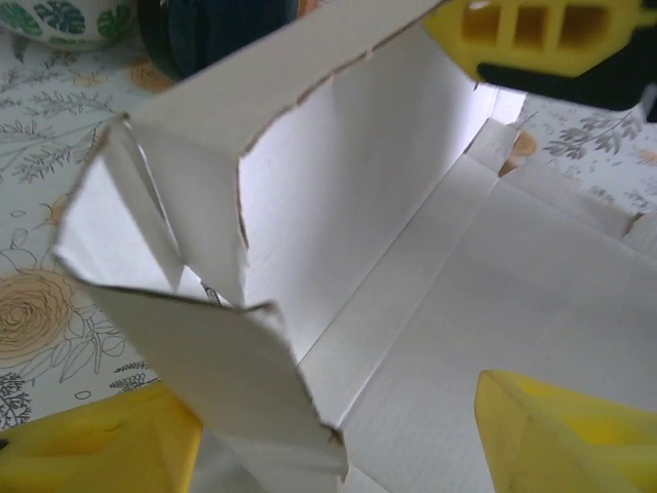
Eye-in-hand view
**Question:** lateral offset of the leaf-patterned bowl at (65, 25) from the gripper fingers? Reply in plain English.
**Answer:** For the leaf-patterned bowl: 6.0 inches left.

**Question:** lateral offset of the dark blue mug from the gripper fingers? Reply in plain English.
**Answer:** For the dark blue mug: 3.1 inches left.

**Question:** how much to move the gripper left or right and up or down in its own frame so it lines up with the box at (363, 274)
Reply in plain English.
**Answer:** Shift 0.5 inches right and 1.0 inches down.

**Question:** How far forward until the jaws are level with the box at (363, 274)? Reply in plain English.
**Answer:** 3.9 inches or so.

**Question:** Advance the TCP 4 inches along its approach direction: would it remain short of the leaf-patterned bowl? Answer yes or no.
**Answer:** yes

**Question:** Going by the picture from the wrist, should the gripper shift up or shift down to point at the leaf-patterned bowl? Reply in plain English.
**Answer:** Direction: up.

